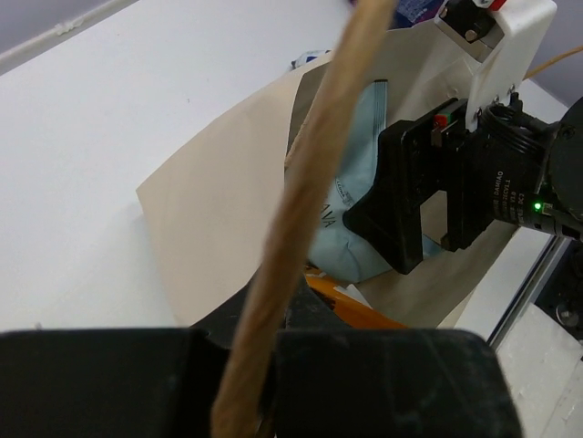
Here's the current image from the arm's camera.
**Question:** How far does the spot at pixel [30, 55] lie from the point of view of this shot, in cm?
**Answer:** 48.9

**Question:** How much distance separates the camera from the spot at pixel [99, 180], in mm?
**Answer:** 438

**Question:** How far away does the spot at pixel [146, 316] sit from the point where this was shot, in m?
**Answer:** 0.392

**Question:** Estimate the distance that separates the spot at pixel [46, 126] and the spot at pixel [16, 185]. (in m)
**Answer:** 0.087

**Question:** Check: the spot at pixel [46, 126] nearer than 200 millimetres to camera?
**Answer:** no

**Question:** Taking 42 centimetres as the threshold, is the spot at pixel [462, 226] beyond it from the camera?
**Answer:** no

